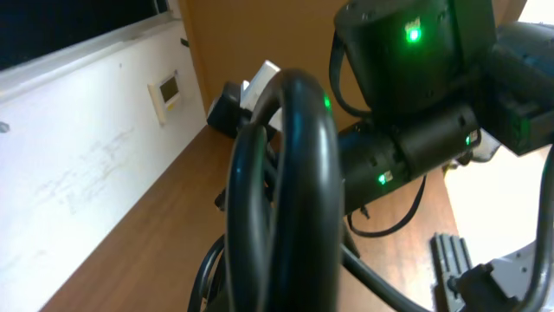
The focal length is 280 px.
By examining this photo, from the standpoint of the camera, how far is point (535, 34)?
0.544 feet

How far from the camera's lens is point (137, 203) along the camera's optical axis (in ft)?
2.499

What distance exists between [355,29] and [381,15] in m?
0.013

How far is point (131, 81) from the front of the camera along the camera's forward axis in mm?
697

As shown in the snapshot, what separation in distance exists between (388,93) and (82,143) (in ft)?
2.101

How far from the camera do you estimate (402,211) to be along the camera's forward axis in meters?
0.696

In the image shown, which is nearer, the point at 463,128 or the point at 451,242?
the point at 463,128

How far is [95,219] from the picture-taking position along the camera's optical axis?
0.643 m

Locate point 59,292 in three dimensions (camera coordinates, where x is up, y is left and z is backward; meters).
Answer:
(-0.277, 0.446, -0.568)

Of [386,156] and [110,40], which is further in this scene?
[110,40]

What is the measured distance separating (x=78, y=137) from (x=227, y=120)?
56.4 cm

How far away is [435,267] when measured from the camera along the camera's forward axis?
1.881ft

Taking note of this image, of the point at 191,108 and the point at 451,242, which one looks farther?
the point at 191,108

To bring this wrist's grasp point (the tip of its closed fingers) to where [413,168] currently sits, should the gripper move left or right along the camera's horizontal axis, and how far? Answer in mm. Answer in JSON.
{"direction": "right", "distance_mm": 87}

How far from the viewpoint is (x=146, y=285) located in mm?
572

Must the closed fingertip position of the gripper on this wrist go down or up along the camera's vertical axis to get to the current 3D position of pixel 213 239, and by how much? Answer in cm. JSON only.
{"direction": "down", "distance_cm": 16.0}

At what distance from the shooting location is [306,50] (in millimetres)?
827

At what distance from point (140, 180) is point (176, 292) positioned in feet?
1.119

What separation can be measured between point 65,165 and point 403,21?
652mm

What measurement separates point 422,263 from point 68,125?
777 millimetres

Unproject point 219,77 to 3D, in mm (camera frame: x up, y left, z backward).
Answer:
(271, 199, -963)

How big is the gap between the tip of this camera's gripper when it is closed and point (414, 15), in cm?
12.7

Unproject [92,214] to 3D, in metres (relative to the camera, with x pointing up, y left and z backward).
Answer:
(-0.131, 0.420, -0.632)

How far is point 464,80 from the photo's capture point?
16.2cm

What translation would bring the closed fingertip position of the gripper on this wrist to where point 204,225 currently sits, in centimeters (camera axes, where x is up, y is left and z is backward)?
(-13.6, 17.8, -59.5)

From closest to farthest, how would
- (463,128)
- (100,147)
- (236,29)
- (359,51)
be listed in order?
(359,51) < (463,128) < (100,147) < (236,29)

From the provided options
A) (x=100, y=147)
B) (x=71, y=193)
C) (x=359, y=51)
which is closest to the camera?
(x=359, y=51)
